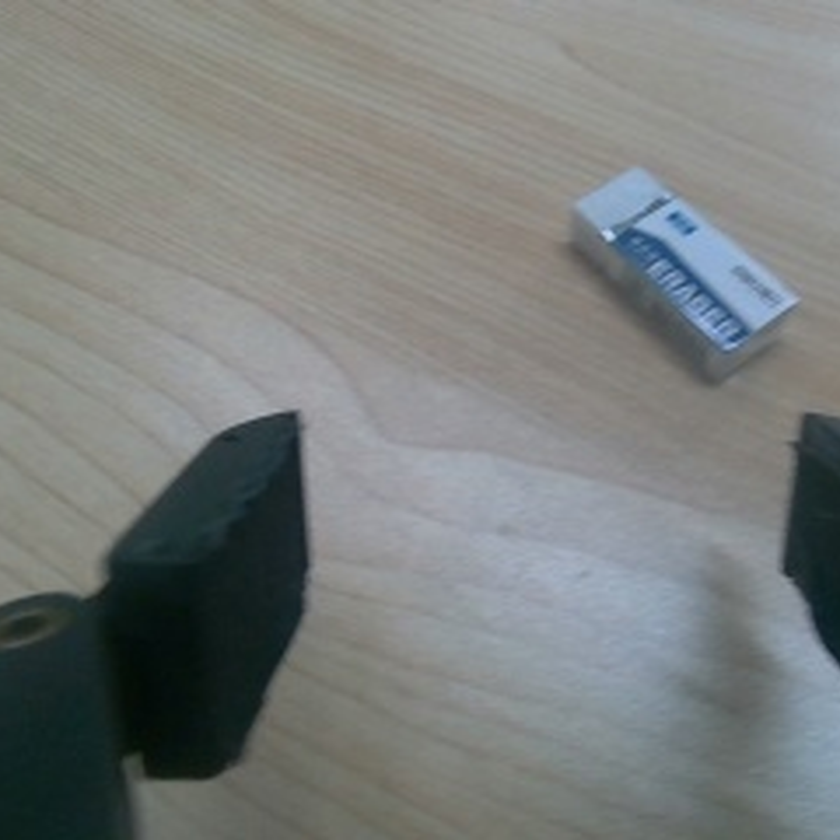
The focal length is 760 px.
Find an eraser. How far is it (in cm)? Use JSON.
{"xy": [684, 271], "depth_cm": 13.7}
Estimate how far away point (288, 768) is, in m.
0.112
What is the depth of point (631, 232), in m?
0.142
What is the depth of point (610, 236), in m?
0.142
